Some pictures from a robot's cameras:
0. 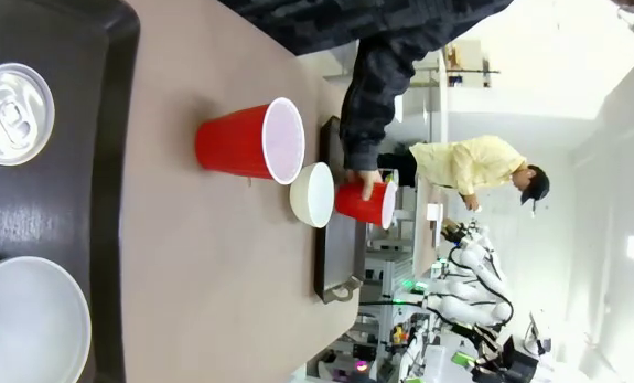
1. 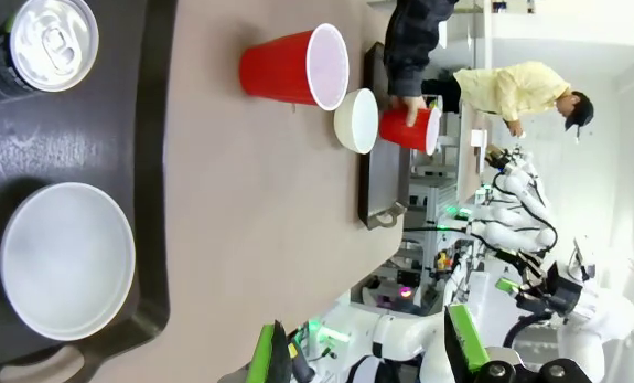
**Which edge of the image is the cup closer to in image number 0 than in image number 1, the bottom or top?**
Bottom.

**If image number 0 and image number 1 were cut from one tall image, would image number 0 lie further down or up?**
Up.

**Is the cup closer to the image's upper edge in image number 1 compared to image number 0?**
Yes.

